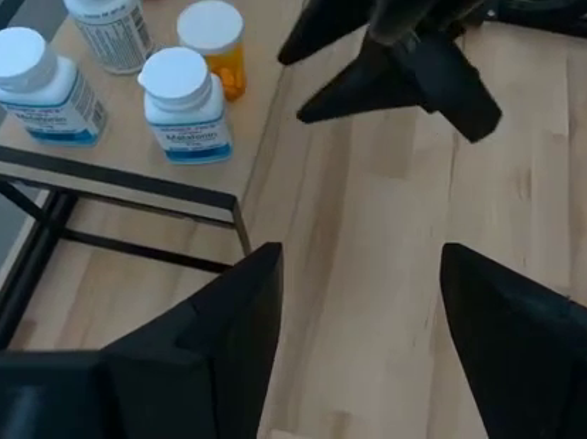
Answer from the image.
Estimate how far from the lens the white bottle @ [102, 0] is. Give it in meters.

approx. 0.311 m

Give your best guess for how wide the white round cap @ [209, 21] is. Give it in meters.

approx. 0.045 m

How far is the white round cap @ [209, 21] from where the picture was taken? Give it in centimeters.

approx. 31.6 cm

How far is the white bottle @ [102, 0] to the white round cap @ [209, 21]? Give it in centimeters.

approx. 7.3 cm

